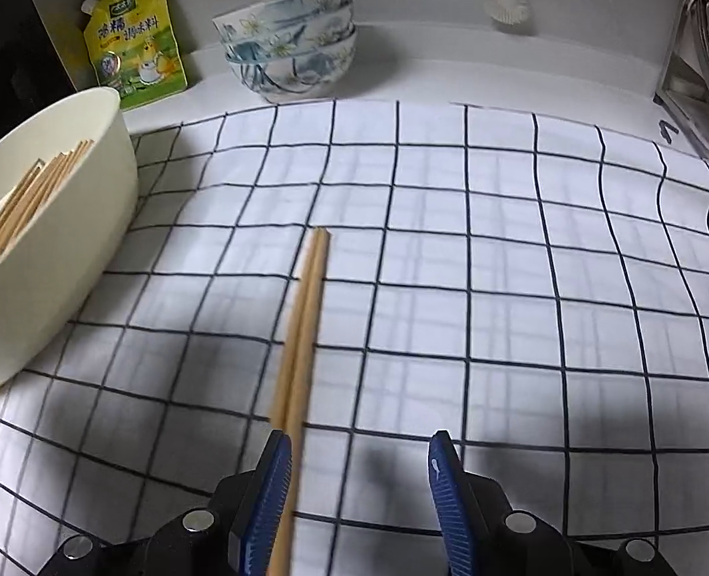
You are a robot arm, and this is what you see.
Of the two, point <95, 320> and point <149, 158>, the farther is point <149, 158>.
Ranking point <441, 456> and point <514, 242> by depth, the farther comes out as point <514, 242>.
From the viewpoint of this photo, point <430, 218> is 9 inches away.
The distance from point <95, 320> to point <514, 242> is 10 inches.
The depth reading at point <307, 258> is 9 inches.
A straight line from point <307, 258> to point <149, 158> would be 8 inches long.
